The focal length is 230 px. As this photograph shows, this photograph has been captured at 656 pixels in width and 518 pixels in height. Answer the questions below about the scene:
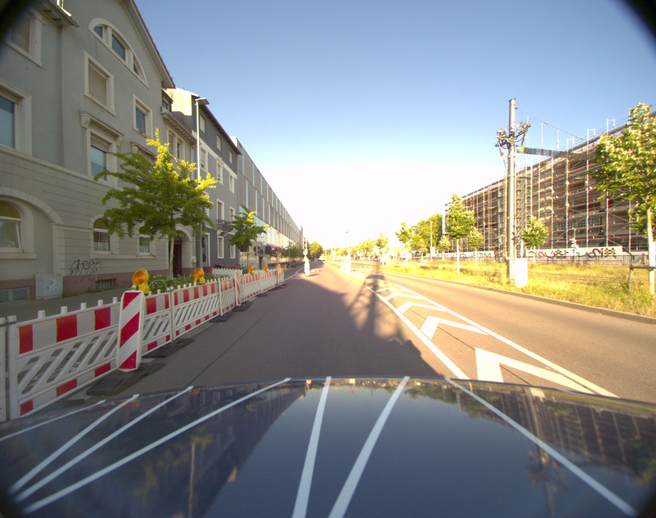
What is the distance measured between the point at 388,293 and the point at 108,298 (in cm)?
1225

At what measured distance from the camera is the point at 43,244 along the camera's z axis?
343 inches

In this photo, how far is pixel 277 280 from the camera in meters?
13.2

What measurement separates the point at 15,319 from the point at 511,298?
15.8 m

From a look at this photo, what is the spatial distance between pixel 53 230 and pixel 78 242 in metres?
0.94

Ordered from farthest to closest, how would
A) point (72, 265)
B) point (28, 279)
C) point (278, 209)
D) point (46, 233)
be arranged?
point (278, 209), point (72, 265), point (46, 233), point (28, 279)

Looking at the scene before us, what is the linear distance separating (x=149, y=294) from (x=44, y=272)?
13.1 ft

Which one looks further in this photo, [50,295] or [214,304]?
[50,295]

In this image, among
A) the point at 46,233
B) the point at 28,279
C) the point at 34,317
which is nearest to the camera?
the point at 34,317

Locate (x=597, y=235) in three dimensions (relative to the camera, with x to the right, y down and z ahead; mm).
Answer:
(44253, -4264, 37939)

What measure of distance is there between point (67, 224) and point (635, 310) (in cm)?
1912

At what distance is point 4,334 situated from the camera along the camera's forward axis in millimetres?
5381

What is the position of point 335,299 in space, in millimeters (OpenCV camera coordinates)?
(276, 1578, 9576)

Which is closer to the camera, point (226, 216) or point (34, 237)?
point (34, 237)

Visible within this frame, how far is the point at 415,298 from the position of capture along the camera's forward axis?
30.1 ft

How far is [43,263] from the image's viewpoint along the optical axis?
8.72 meters

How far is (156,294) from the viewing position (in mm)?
9024

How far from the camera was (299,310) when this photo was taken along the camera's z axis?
7.62 meters

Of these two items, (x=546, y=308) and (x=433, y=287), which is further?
(x=433, y=287)

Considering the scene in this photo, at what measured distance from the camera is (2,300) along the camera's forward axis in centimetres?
758

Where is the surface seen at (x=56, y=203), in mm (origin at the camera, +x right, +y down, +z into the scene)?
(-10722, -2261, 9039)

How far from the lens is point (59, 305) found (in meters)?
8.27

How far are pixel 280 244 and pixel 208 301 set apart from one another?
182ft
